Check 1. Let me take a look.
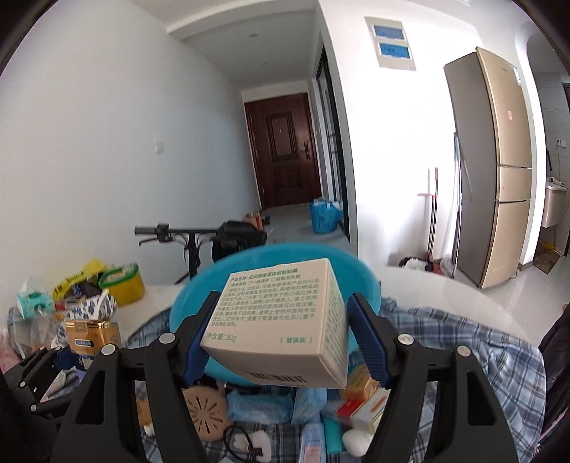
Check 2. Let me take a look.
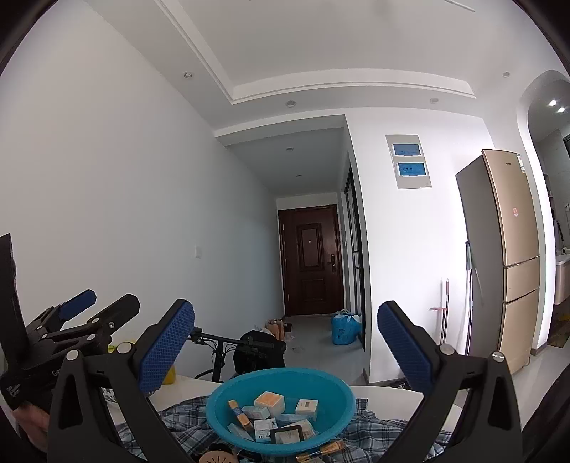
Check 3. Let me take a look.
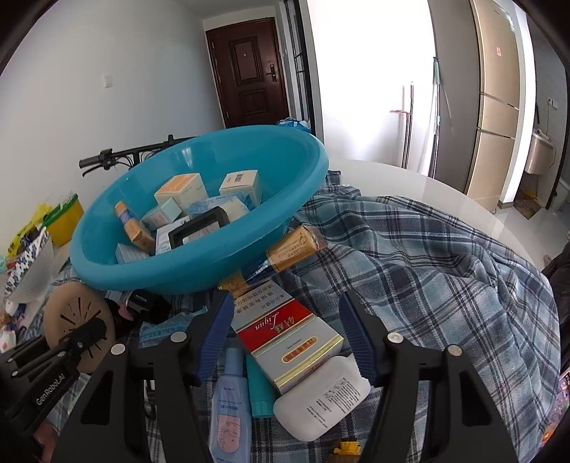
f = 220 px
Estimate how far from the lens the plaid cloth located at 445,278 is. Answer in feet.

0.5

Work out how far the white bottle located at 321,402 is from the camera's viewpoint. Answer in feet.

0.3

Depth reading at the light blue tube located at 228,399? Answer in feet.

0.4

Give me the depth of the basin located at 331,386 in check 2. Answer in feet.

1.5

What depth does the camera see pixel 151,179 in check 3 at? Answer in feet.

1.1

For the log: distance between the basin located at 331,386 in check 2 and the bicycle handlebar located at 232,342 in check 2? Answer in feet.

1.9

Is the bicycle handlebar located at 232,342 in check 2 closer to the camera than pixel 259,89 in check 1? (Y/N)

Y

